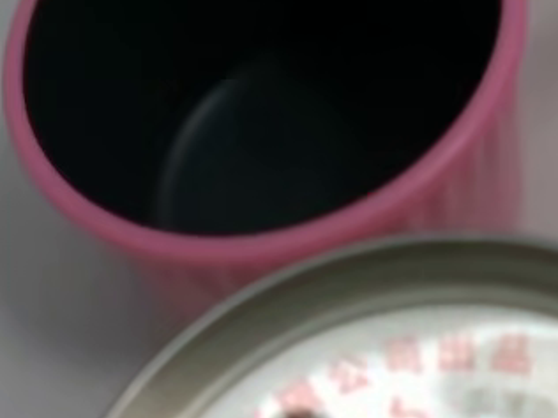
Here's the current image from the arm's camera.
Input: Between point column 207, row 228 and the pink handled cup near column 271, row 50, how far is it? A rough figure will do.
Output: 46 mm
Input: depth from camera for the pink handled cup near column 271, row 50
A rough figure will do.
Output: 254 mm
Input: Tell me the distance from the viewpoint to point column 99, row 0. A rough figure will do.
Output: 221 mm
Input: Identify whichever of point column 537, row 0 and point column 75, row 22 lies farther from the camera.
Output: point column 537, row 0
Input: If you stretched a string from point column 75, row 22 straight to point column 131, row 7, how long would it be? A rough figure will do.
Output: 15 mm
Input: Is point column 113, row 161 less than 120 mm away from where the picture was taken?
Output: no
